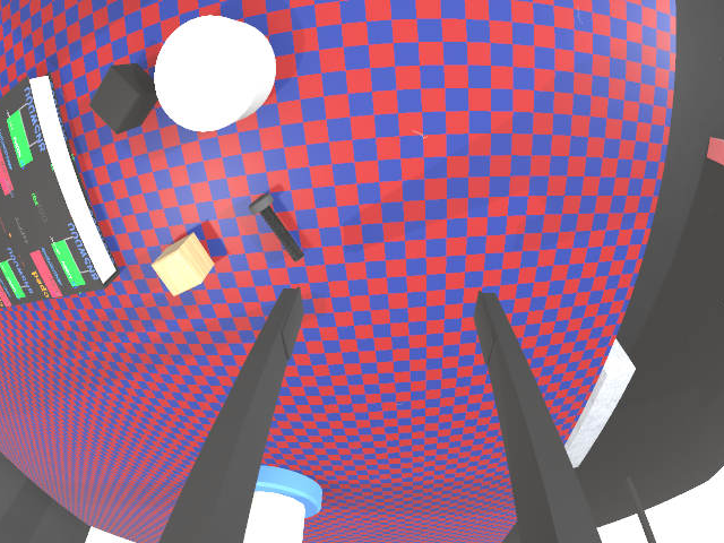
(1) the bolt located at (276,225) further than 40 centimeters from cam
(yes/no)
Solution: No
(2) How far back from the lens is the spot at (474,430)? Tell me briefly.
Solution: 24.7 centimeters, roughly.
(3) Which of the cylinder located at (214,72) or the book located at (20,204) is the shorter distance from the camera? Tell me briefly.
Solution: The cylinder is closer to the camera.
